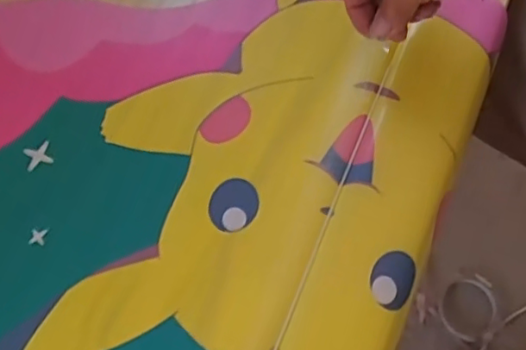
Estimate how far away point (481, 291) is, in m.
0.847
